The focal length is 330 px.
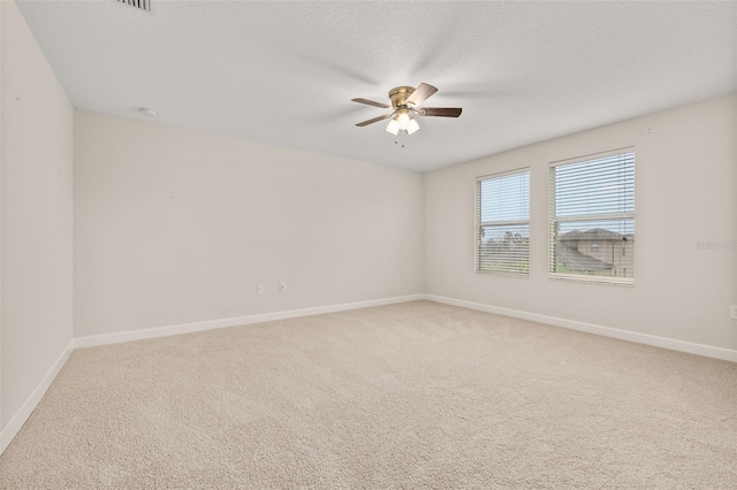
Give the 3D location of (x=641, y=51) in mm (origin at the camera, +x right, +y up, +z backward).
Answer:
(1916, 1359, -2285)

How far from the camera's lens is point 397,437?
1800 millimetres

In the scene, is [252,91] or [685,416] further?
[252,91]

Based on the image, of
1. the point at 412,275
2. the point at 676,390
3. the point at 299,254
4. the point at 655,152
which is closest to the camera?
the point at 676,390

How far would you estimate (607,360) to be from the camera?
2984mm

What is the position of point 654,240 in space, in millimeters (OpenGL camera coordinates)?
(2995, 42, -3414)

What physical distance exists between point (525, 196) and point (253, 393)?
168 inches

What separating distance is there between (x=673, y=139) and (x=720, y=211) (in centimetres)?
82

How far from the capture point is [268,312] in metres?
4.52

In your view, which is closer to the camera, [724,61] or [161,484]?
[161,484]

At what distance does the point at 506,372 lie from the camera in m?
2.72

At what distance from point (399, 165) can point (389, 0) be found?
386 centimetres

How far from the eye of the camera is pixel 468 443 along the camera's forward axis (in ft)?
5.73

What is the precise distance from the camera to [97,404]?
85.4 inches

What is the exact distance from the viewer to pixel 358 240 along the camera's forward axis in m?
5.42

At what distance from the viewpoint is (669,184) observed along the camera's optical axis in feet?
10.9

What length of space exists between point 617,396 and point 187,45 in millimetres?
3873

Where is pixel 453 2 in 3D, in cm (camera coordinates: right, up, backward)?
(48, 137, -185)

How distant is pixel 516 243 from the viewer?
15.8ft

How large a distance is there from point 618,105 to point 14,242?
4876 mm

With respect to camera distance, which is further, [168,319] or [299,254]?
[299,254]

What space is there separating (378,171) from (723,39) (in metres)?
4.14

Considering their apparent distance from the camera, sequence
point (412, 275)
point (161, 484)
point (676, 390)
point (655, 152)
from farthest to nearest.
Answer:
point (412, 275)
point (655, 152)
point (676, 390)
point (161, 484)
